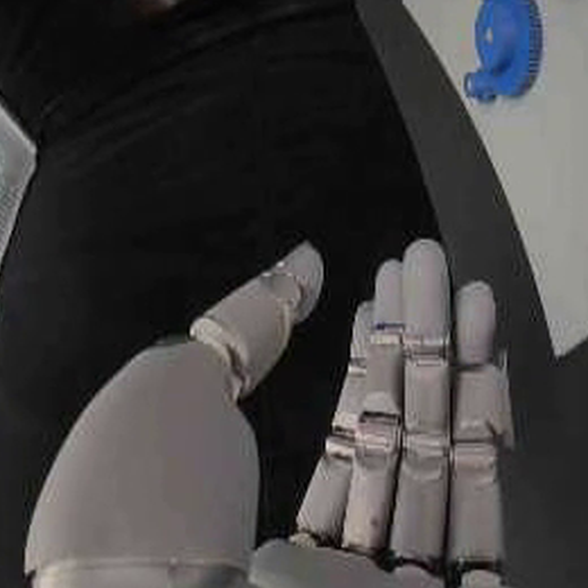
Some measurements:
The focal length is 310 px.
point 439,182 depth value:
0.351 metres
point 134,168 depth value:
1.126 metres
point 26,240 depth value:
1.214 metres
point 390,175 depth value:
0.861 metres
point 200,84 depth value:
1.206 metres
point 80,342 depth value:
0.907 metres
